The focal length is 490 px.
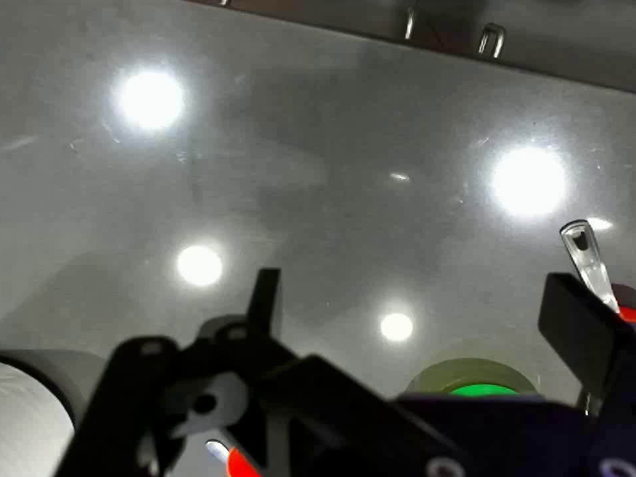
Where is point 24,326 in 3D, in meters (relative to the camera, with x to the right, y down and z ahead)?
(-0.297, 0.090, 0.499)

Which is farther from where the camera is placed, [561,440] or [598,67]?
[598,67]

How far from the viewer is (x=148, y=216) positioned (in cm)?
41.3

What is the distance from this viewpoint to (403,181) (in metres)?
0.36

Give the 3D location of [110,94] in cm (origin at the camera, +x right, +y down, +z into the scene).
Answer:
(-15.6, -10.9, 37.0)

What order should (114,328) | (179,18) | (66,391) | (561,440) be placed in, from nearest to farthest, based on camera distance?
1. (561,440)
2. (179,18)
3. (114,328)
4. (66,391)

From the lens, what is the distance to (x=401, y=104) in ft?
1.10

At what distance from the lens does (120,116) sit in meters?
0.38

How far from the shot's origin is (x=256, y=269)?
1.370 ft

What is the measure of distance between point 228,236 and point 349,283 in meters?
0.11

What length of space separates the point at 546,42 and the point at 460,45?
5.4 cm

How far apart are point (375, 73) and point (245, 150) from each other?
11.2cm

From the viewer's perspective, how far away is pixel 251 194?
0.39 meters

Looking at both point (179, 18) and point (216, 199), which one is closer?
point (179, 18)

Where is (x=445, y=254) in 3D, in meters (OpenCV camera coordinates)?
(0.100, 0.012, 0.380)

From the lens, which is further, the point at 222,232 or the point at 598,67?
the point at 222,232

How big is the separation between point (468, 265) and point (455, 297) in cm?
3.1

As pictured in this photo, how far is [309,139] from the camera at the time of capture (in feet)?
1.18

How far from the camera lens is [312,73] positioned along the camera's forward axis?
0.34m

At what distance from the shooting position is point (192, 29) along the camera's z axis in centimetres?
33.8

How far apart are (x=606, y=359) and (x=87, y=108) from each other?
381 mm

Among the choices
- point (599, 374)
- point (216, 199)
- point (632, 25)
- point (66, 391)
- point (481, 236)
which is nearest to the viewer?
point (599, 374)

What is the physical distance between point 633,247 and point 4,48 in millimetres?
488
